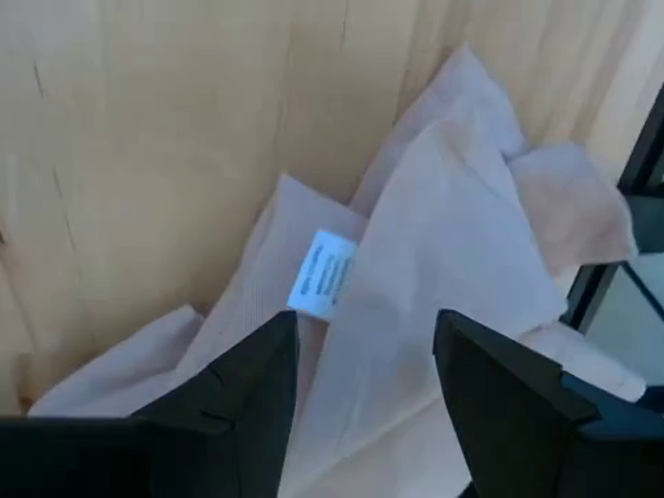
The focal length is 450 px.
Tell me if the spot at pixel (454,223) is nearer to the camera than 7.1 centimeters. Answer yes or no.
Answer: No
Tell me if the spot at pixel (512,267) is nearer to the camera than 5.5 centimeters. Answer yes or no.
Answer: No
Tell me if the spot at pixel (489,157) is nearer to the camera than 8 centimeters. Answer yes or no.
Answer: No
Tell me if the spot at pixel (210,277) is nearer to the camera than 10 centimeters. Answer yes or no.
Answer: No
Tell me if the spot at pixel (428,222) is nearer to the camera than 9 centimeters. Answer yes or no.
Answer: No
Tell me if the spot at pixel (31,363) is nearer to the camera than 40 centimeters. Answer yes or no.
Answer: Yes
